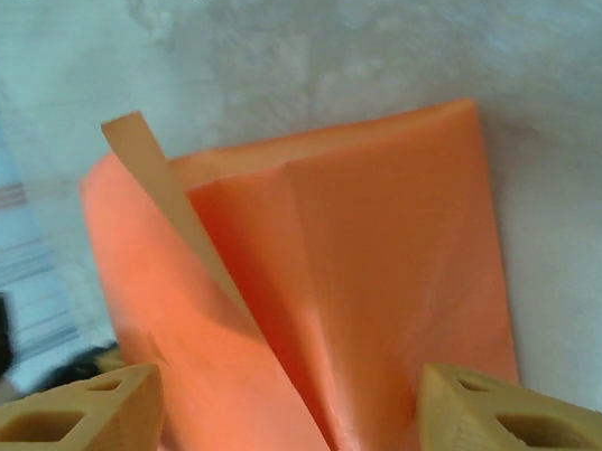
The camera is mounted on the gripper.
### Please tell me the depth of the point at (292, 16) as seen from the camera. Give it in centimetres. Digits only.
15.7

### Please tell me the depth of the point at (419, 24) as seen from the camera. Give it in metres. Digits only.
0.125

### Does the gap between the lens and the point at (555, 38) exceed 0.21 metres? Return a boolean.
false

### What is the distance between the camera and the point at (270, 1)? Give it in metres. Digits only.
0.162

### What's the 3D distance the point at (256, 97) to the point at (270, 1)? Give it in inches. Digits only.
1.5

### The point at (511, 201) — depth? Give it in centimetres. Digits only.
12.2

